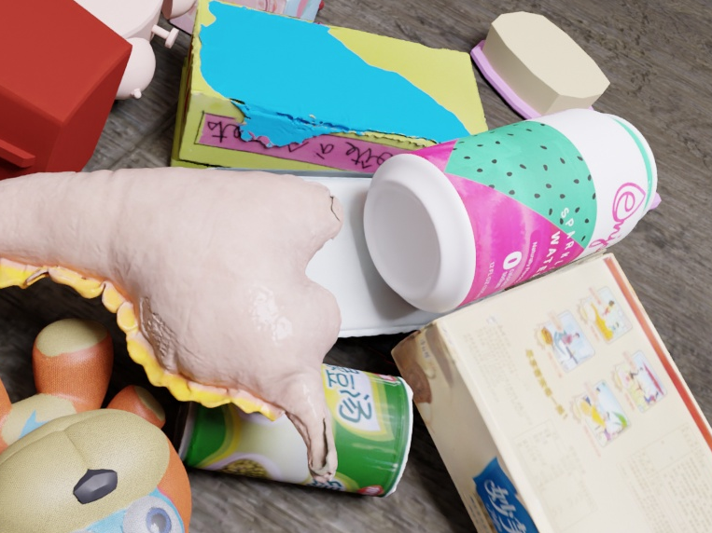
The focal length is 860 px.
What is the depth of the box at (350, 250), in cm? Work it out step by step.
Edge pixels: (312, 172), (393, 335)
True span ≈ 11.3 cm
Span in pixels = √((393 - 312)² + (335 - 172)²) = 182 px
Depth = focal length · true span / span in pixels = 860 · 11.3 / 182 = 53.4 cm
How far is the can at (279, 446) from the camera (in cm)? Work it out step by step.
Edge pixels: (187, 405), (410, 442)
True span ≈ 12.3 cm
Span in pixels = √((410 - 187)² + (442 - 405)²) = 226 px
Depth = focal length · true span / span in pixels = 860 · 12.3 / 226 = 46.8 cm
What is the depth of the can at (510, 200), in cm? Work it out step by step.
Edge pixels: (369, 255), (648, 143)
True span ≈ 17.3 cm
Span in pixels = √((648 - 369)² + (255 - 143)²) = 301 px
Depth = focal length · true span / span in pixels = 860 · 17.3 / 301 = 49.4 cm
